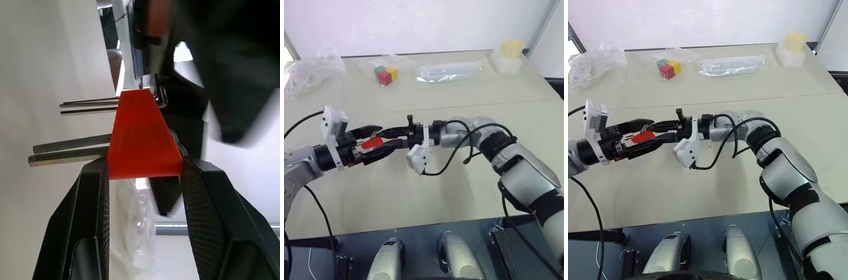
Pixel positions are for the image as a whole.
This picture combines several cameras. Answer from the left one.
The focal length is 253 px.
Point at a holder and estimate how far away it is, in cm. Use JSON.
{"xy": [142, 140], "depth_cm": 10.3}
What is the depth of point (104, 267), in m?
0.068
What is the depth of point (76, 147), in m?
0.112
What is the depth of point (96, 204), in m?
0.068
